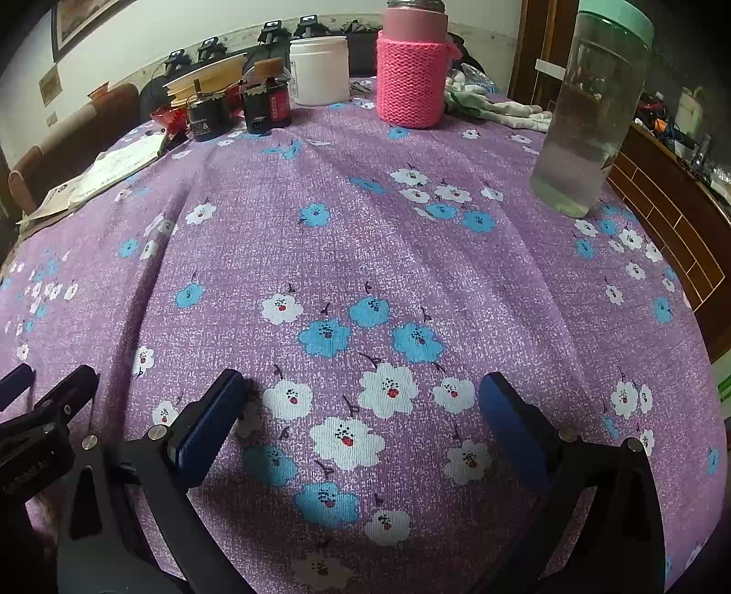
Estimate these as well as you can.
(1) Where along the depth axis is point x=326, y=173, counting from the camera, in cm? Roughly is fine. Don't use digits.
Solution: twenty centimetres
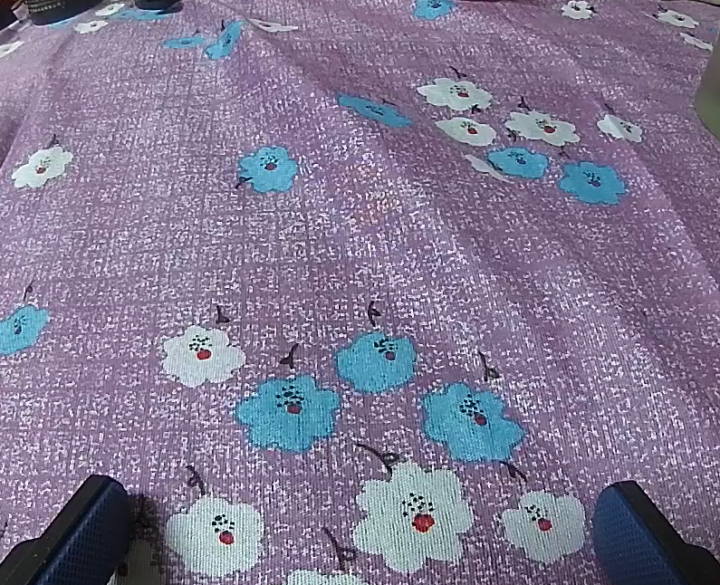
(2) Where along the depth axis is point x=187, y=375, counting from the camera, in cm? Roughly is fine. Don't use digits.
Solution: thirteen centimetres
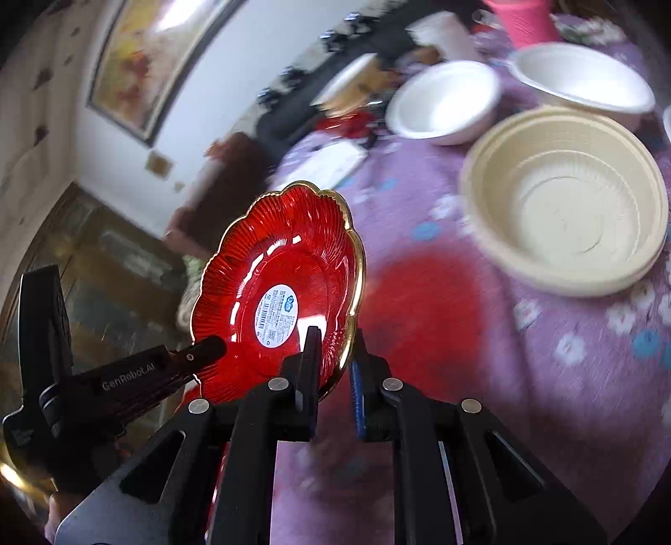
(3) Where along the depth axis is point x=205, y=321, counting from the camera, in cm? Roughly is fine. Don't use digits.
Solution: nineteen centimetres
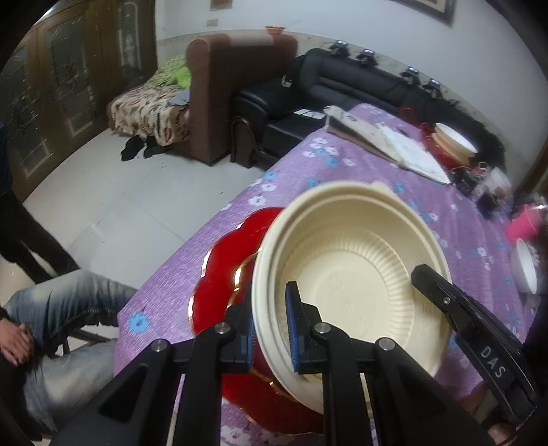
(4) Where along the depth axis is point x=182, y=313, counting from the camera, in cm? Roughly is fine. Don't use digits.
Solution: sixteen centimetres
